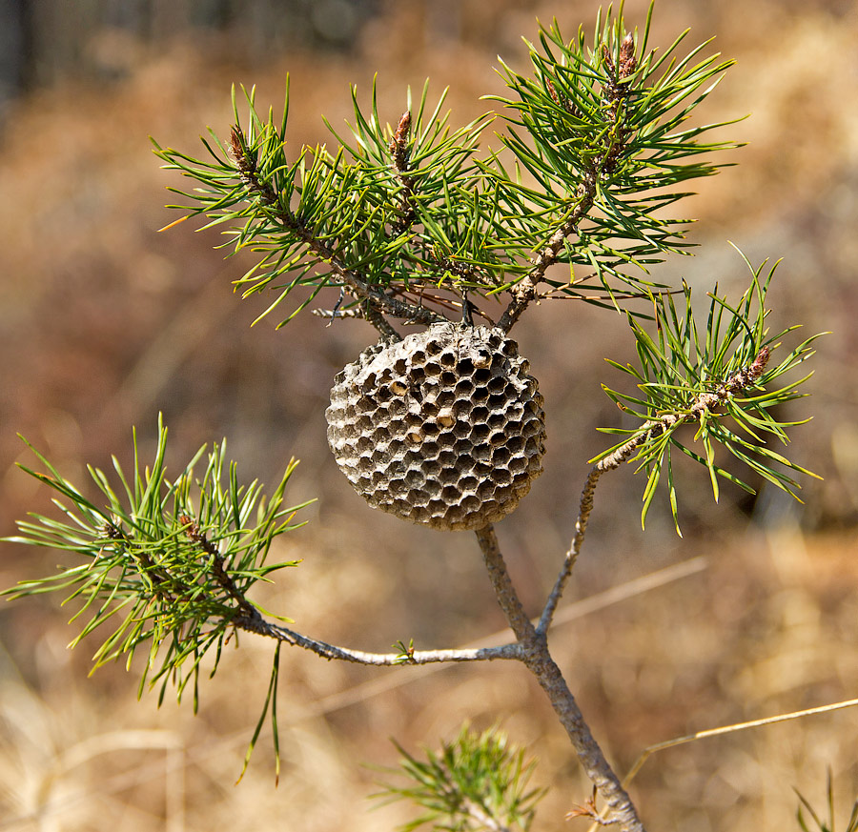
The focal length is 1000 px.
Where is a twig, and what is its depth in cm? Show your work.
Location: (586, 184)
Edges: (509, 330), (632, 38)
Apparent size = √((632 - 509)² + (330 - 38)²) = 317 px
Physical size ≈ 8.7 cm
Depth = focal length × physical size / apparent size = 1000 × 8.7 / 317 = 27.4 cm
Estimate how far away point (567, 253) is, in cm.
28.1
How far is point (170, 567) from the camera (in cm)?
30.4
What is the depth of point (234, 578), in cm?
31.5
